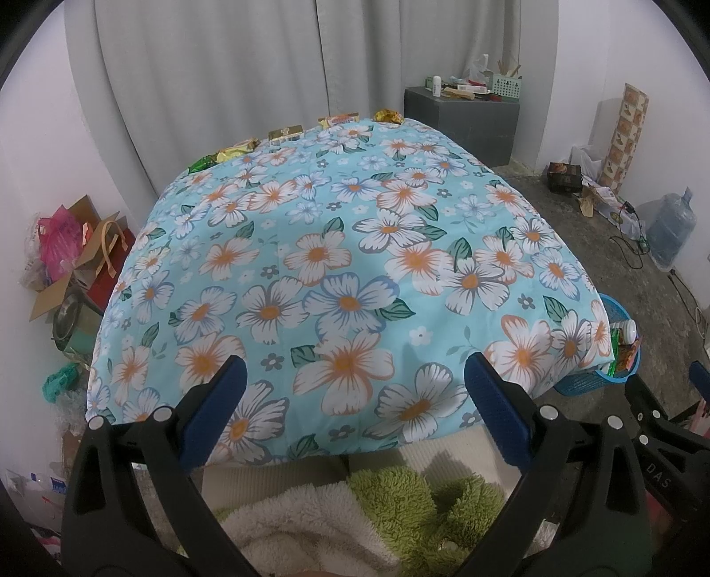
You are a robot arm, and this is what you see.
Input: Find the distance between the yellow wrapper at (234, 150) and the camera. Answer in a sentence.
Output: I'd say 48 cm.
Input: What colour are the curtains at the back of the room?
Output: The curtains are grey.
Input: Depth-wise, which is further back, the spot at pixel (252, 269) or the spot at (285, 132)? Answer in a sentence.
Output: The spot at (285, 132) is further.
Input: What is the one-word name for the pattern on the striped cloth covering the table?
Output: Floral
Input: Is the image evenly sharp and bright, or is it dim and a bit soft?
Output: Dim and a bit soft
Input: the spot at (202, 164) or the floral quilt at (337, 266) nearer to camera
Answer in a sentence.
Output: The floral quilt sits closer.
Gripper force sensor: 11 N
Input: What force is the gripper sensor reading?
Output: The gripper force sensor reads 11 N.
